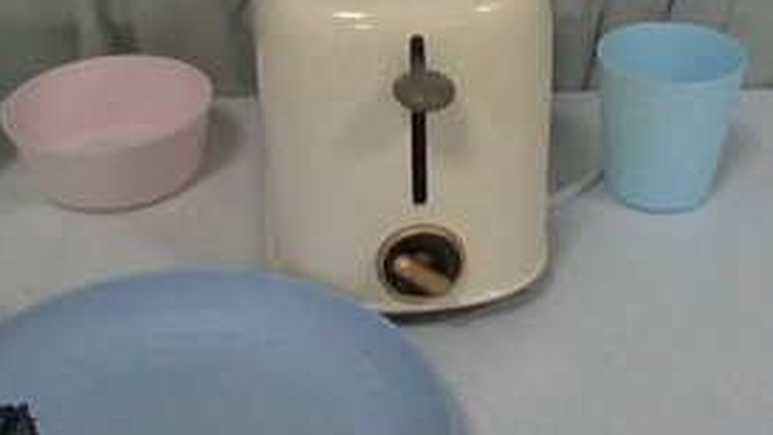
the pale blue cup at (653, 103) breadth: 6.5 centimeters
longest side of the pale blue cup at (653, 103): 10.2 centimeters
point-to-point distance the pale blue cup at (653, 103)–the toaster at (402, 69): 17.1 centimeters
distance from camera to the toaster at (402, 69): 45.4 centimeters
